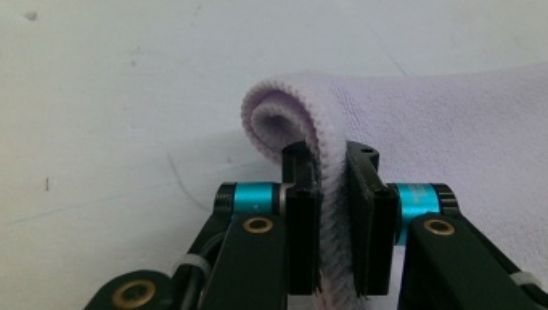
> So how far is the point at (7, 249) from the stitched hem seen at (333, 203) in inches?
4.0
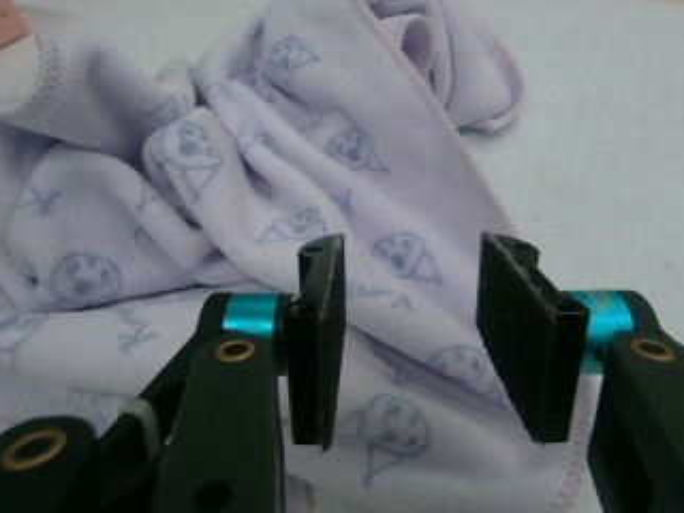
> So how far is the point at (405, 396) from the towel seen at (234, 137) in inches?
4.4
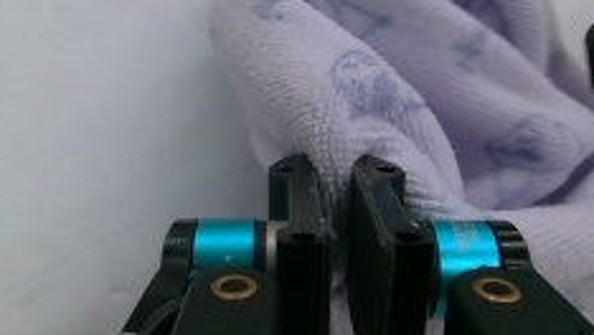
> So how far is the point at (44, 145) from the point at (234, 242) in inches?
3.7
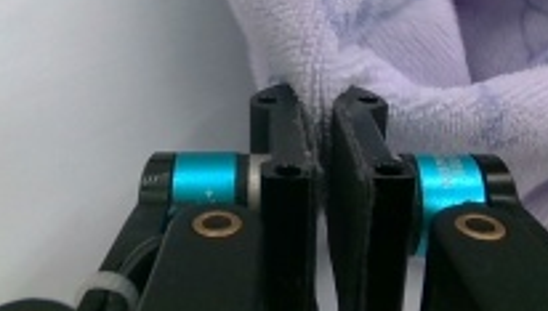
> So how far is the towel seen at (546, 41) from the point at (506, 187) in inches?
3.8
